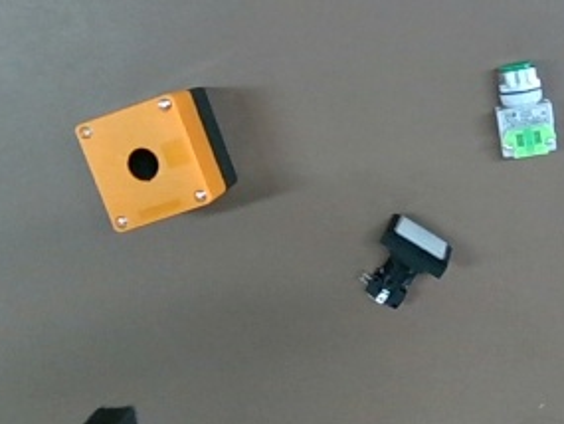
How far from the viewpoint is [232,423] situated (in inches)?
24.87

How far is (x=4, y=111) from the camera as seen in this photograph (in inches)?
23.82

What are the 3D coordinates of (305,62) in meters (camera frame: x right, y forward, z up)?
(0.017, 0.547, 0.107)

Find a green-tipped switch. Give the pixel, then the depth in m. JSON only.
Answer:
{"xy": [525, 113], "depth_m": 0.497}

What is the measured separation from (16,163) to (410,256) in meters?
0.304

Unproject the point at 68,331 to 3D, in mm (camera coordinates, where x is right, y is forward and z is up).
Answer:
(-161, 641, -90)

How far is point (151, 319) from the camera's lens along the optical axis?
24.55 inches

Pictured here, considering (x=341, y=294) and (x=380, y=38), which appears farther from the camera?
(x=341, y=294)

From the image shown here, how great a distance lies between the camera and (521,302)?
557mm

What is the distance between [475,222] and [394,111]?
0.330ft

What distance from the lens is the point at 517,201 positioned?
1.767ft

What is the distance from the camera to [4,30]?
0.589 metres

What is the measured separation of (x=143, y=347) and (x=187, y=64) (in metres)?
0.222

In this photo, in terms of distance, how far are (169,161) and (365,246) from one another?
15.5cm

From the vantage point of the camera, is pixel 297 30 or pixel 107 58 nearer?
pixel 297 30

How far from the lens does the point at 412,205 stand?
556mm

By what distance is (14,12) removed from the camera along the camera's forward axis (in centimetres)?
58.4

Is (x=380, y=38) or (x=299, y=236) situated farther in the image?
(x=299, y=236)
